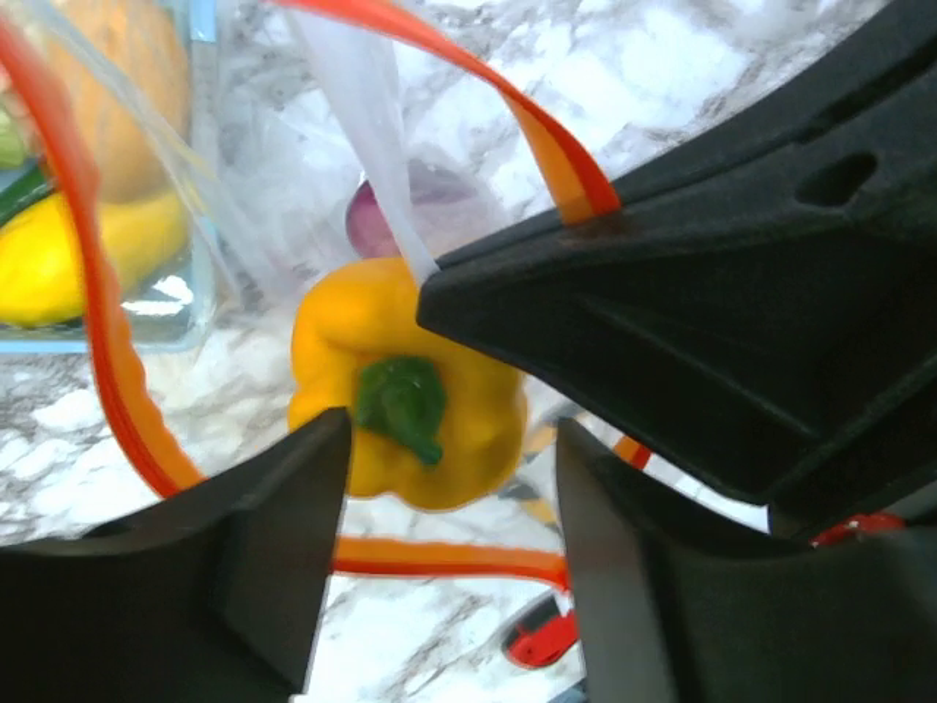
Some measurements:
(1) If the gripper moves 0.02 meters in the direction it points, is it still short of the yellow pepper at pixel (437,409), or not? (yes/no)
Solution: No
